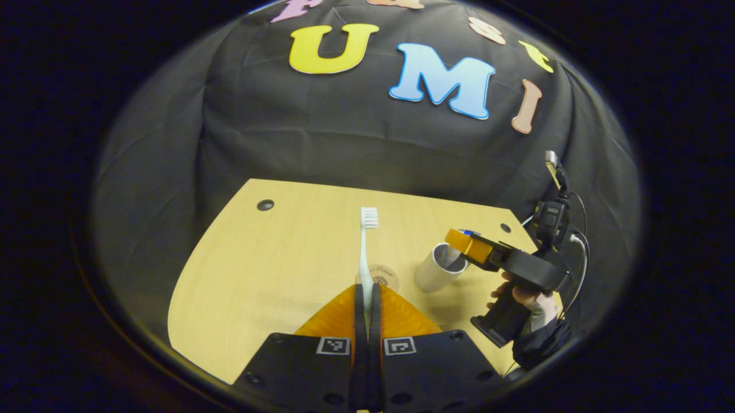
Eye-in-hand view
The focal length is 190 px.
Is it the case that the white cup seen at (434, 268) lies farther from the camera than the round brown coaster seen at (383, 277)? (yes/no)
no
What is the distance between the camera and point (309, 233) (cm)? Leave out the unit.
46.5
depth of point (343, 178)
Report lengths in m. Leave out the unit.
0.834
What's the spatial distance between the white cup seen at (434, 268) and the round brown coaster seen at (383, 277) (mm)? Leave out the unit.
115
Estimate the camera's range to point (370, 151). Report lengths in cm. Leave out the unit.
74.7
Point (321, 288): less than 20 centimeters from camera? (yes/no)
no
